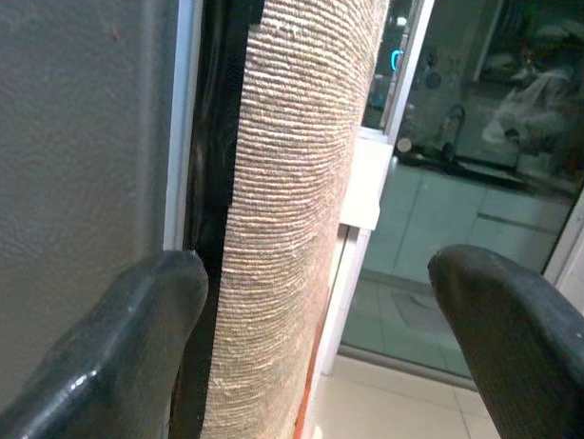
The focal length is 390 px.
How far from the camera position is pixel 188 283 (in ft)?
0.297

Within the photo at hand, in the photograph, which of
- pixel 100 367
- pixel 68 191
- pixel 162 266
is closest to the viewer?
pixel 100 367

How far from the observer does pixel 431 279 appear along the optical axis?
0.342ft

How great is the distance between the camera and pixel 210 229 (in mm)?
113

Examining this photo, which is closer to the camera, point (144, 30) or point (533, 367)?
point (533, 367)

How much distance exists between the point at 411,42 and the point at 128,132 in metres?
1.045

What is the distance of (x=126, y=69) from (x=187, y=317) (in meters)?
0.062

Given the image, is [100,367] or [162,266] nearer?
[100,367]

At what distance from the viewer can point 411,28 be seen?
990 millimetres

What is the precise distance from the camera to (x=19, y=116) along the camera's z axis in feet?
0.346

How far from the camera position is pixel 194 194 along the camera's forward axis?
0.109 m

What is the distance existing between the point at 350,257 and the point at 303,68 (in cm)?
59.2

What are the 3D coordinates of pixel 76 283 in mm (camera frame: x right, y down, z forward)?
(-66, 20, 120)

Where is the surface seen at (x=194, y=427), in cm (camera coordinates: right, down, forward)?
(-3.1, 6.7, 12.6)

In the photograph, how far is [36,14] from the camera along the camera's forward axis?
3.76 inches

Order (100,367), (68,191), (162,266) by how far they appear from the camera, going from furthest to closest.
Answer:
(68,191), (162,266), (100,367)

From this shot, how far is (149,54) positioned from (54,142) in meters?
0.038

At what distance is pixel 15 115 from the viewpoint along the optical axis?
10.6 cm

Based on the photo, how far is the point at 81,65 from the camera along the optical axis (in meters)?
0.098

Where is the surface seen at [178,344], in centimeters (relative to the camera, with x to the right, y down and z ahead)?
(-2.5, 2.8, 8.7)

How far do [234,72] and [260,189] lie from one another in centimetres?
3.1

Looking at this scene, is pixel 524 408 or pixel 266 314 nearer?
pixel 524 408
